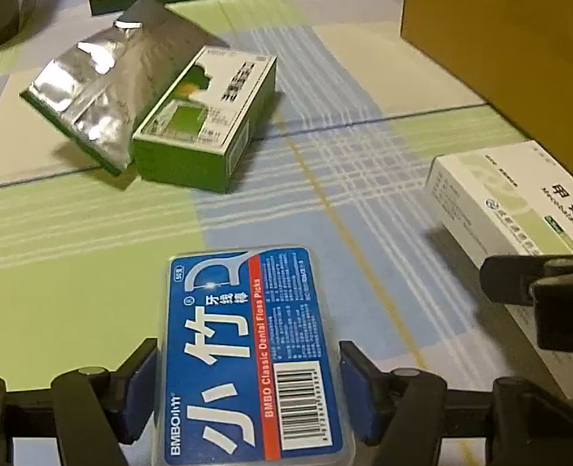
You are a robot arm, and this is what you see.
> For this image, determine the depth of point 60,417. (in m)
0.078 m
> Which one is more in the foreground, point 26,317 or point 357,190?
point 26,317
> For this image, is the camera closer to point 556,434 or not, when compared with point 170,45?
yes
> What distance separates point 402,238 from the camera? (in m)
0.249 m
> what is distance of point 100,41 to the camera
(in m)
0.280 m
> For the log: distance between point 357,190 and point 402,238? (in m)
0.044 m
